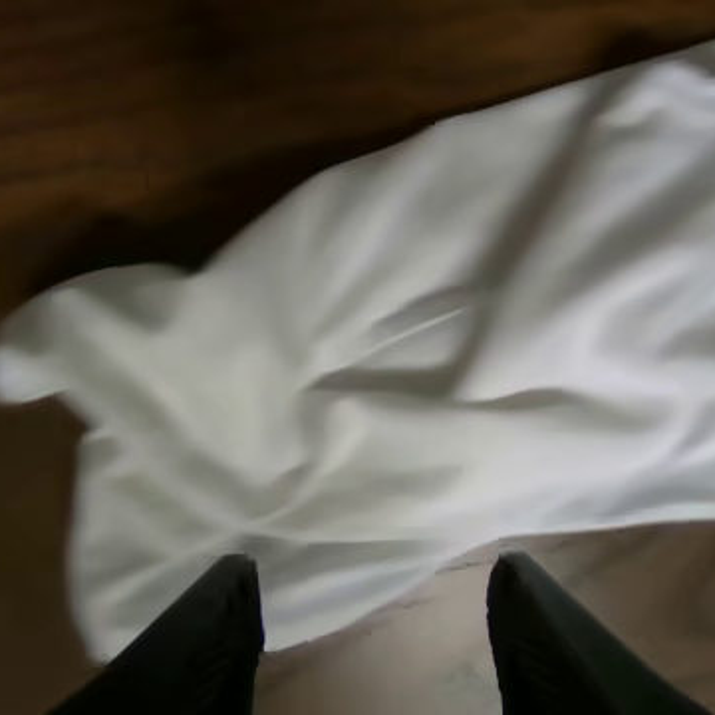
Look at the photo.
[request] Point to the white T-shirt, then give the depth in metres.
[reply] (531, 338), 0.207 metres
